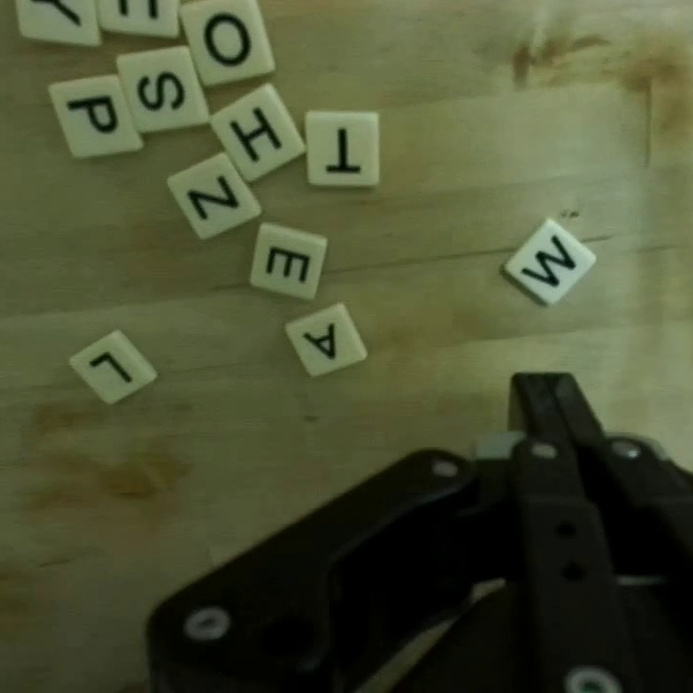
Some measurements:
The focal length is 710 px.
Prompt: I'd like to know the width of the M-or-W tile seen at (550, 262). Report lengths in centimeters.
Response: 2.0 centimeters

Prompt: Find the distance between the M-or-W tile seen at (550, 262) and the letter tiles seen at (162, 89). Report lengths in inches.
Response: 4.4 inches

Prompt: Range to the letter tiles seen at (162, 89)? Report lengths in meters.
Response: 0.176 meters

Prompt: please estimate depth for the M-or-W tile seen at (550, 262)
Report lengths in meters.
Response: 0.198 meters

